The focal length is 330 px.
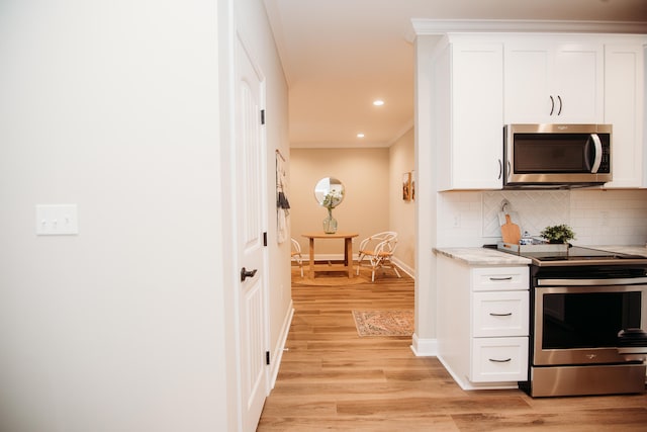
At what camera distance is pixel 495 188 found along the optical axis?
2.45 meters

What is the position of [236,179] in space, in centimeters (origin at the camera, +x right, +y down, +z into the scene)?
(-39, -16, 147)

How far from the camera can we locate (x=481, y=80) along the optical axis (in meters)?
2.40

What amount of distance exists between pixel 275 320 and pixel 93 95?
6.46 ft

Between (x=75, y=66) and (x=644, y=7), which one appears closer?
(x=75, y=66)

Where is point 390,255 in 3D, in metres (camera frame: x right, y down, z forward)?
(1.19, 0.70, 5.76)

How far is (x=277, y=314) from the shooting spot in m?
2.79

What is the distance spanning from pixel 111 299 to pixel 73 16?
115 cm

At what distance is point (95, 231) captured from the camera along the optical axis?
134cm

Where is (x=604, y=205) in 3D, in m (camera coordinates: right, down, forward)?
(2.46, -0.09, 2.86)

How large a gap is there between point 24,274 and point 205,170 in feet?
2.87

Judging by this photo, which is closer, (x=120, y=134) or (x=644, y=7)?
(x=120, y=134)

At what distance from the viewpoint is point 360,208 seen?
768cm

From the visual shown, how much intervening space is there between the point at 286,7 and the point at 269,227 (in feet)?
5.46

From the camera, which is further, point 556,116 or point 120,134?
point 556,116

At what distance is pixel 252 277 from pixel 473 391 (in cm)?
175

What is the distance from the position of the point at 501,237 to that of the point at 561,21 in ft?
6.03

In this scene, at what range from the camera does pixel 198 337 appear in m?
1.33

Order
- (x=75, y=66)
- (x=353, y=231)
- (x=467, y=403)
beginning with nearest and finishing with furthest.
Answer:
(x=75, y=66) → (x=467, y=403) → (x=353, y=231)

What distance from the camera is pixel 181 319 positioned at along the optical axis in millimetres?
1334

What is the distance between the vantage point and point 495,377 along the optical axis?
2205 millimetres

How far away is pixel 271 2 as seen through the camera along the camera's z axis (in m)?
2.37

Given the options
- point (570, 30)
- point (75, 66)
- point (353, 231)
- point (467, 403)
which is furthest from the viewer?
point (353, 231)
